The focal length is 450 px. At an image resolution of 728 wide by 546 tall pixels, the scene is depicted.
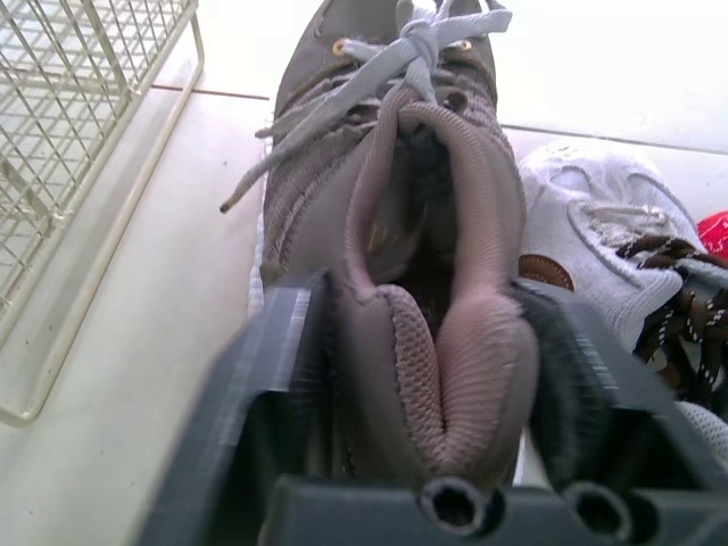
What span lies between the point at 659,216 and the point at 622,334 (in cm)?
5.4

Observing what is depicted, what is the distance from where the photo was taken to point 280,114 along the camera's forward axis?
137 mm

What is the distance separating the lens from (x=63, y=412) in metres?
0.153

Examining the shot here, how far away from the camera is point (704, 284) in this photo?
0.455 feet

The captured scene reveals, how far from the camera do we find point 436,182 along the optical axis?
0.325 ft

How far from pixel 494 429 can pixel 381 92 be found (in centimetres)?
8.4

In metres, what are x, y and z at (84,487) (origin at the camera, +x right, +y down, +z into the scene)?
(-0.090, 0.069, 0.141)

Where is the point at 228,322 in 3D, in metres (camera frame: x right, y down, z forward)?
(-0.054, 0.020, 0.174)

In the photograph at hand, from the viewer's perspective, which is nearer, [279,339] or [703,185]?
[279,339]

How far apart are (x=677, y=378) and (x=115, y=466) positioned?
18.4 centimetres

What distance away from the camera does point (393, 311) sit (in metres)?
0.072

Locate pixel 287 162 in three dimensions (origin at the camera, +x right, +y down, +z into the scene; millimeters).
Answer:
(-21, -29, 119)

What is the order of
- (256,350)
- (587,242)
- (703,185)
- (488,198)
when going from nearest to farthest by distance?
(256,350) < (488,198) < (587,242) < (703,185)

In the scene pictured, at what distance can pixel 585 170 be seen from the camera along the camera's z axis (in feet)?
0.588

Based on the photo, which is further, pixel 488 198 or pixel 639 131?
pixel 639 131

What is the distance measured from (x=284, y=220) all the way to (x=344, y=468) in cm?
6.0

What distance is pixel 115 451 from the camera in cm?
14.7

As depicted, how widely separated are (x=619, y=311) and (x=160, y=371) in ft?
0.518

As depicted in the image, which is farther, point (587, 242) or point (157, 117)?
point (157, 117)

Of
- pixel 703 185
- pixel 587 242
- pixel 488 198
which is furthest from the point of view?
pixel 703 185

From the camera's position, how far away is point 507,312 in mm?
71

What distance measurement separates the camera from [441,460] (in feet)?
0.200
